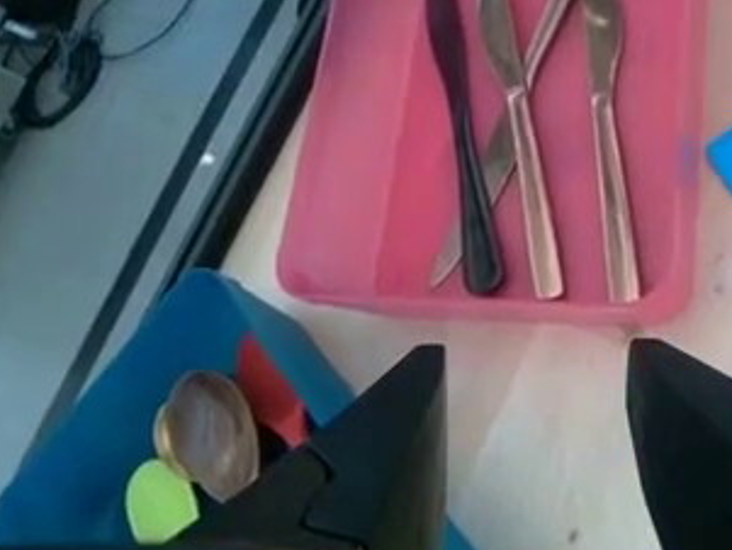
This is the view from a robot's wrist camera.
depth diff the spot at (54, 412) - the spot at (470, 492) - 1.504 m
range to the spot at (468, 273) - 0.383 m
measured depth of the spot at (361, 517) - 0.063 m
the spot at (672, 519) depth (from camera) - 0.088 m
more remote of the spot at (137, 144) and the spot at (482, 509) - the spot at (137, 144)
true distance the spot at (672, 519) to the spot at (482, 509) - 0.279 m
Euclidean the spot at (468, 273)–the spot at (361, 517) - 0.324 m
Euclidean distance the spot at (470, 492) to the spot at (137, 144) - 1.779 m
